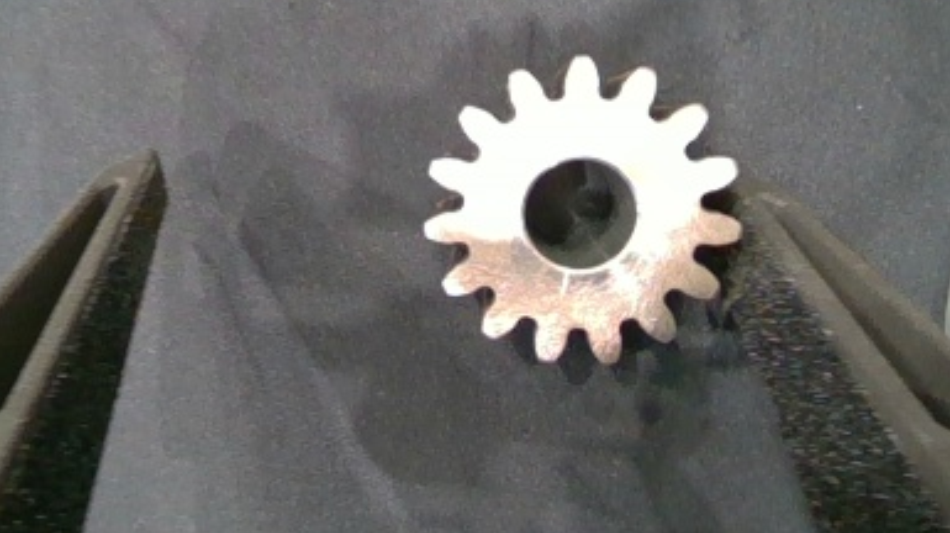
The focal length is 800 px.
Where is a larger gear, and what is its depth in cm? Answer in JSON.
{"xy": [583, 275], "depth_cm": 11.6}
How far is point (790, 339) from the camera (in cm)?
9.6
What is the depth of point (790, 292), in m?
0.10
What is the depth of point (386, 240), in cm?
13.9
